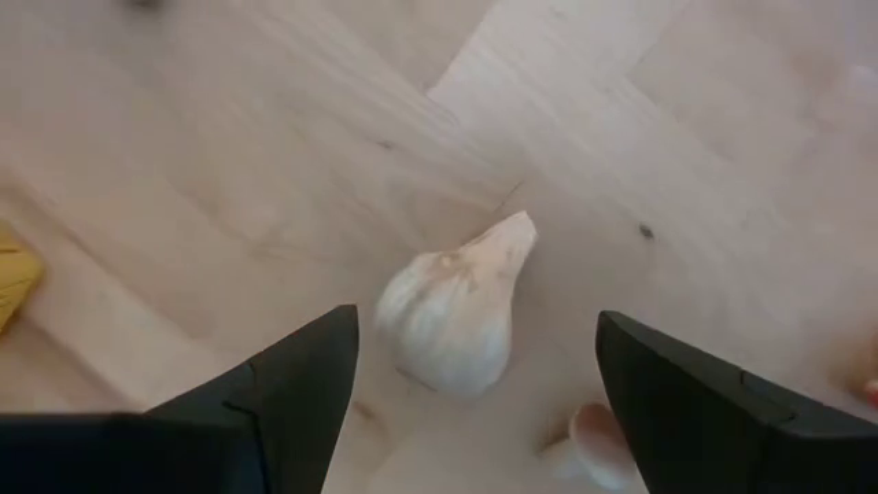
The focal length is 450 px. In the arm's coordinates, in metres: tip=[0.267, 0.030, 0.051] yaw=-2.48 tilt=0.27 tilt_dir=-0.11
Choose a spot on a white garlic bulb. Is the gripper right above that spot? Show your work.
White garlic bulb: at (452, 309)
Where the gripper would land: (493, 289)
Gap right in the image ~ -0.011 m
Gap up in the image ~ -0.005 m
Image right, in the arm's axes = (cos(yaw), sin(yaw)) = (cos(-2.48), sin(-2.48)) = (-0.789, -0.614)
Image up, in the arm's axes = (-sin(yaw), cos(yaw)) = (0.614, -0.789)
Move = gap right * image right + gap up * image up = -0.011 * (-0.789, -0.614) + (-0.005) * (0.614, -0.789) = (0.006, 0.011) m
New position = tip + move = (0.267, 0.030) + (0.006, 0.011) = (0.273, 0.041) m
Distance to move = sqrt(0.006**2 + 0.011**2) = 0.013 m
Lined up (within 0.02 m)? 0.013 < 0.02, so yes
